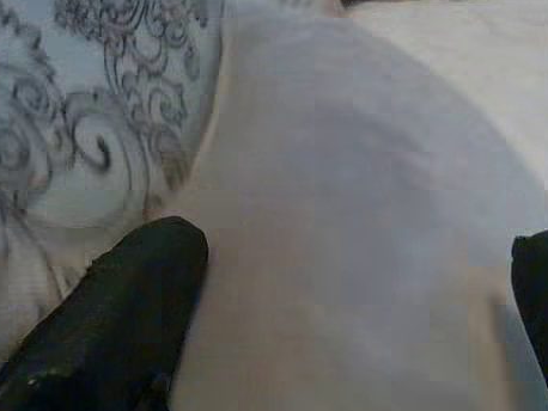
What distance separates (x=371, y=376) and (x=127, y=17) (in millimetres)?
189

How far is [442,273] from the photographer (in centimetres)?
11.5

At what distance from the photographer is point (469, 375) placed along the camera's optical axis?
95mm

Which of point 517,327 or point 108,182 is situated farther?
point 108,182

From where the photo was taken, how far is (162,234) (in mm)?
92

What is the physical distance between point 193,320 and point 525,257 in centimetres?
6.8

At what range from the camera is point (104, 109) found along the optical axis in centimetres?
18.4

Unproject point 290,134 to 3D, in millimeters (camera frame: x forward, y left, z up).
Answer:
(176, -6, 25)

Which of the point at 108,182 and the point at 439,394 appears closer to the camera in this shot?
the point at 439,394

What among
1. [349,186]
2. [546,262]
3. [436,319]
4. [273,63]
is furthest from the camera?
[273,63]

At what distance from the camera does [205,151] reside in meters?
0.187

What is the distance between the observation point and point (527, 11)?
811 mm

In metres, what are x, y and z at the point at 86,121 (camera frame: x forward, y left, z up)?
(0.172, 0.063, 0.028)

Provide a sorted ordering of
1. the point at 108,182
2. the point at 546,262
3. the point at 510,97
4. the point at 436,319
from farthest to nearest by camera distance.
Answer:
the point at 510,97, the point at 108,182, the point at 436,319, the point at 546,262

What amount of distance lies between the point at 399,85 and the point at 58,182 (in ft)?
0.461

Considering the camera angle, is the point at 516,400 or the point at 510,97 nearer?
the point at 516,400

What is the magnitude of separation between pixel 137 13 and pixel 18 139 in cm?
11.3

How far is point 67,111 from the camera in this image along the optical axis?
0.164 metres

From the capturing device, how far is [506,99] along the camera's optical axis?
0.585 m

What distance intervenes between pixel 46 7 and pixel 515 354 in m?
0.172

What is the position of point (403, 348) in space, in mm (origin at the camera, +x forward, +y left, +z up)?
(99, -27, -30)

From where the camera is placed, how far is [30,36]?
15.8cm
